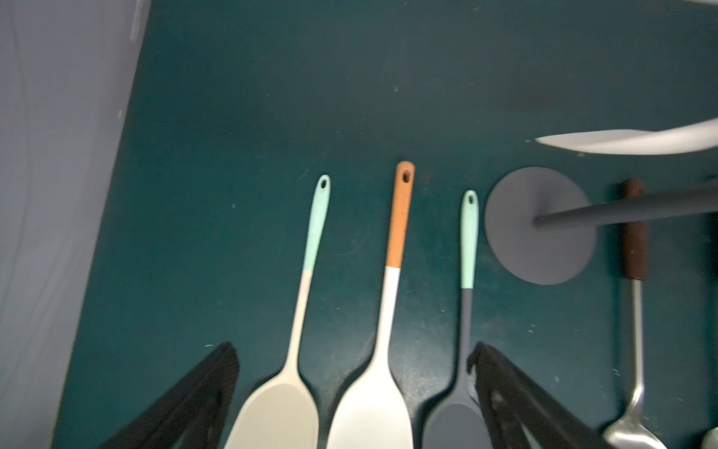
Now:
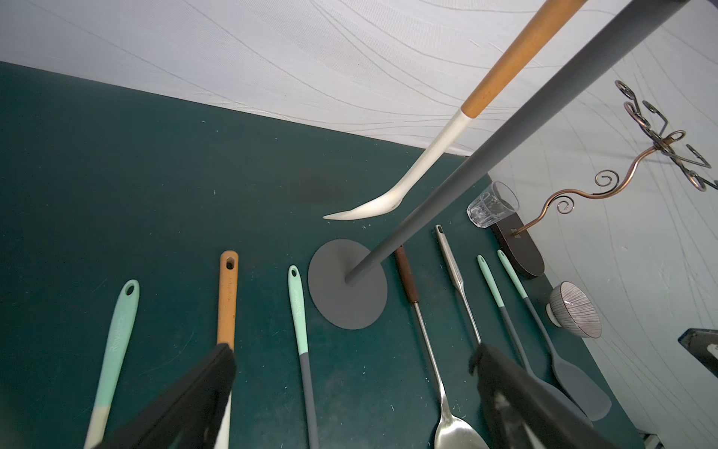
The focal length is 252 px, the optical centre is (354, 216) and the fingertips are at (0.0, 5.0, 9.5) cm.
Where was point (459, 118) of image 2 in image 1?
out of view
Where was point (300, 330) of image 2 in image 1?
[467, 264]
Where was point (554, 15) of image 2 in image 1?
out of view
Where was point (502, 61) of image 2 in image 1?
out of view
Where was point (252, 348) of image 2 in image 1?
[417, 264]
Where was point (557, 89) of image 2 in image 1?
out of view
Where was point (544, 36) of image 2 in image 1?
out of view
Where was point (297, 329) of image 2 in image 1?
[464, 262]
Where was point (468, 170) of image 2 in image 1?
out of view
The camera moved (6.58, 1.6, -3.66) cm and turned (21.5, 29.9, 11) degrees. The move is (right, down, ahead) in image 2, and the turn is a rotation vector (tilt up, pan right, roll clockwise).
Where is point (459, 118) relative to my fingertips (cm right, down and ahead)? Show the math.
Match in image 1: out of view, so can't triangulate
Estimated depth ≈ 18.4 cm
Right of the camera ≈ 7.7 cm
Down from the camera ≈ -6.7 cm
Offset = (right, down, depth) - fingertips = (7.7, -6.7, 18.4) - (0.0, 5.0, 9.5) = (7.7, -11.7, 8.9) cm
Is that point where the fingertips would close? no
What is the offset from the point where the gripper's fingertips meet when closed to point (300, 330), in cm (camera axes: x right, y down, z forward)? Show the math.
Match in image 1: (467, 264)
Lens distortion: small
Without the rotation = (467, 264) rotated by (-21.5, -29.9, -11) degrees = (350, 353)
Shift in x = 350 - 300 = 50 px
Pixels from centre = 350 - 354 = -4 px
Depth = (focal length * move right - pixels from centre * move ahead) / shift = (252 * 6.58 - (-4) * (-3.66)) / 50 = (1658.16 - 14.64) / 50 = 1643.52 / 50 = 32.9 cm
Right of the camera ≈ -7.2 cm
Down from the camera ≈ 14.0 cm
Offset = (right, down, depth) - fingertips = (-7.2, 14.0, 32.9) - (0.0, 5.0, 9.5) = (-7.2, 9.0, 23.4) cm
Is that point where the fingertips would close? no
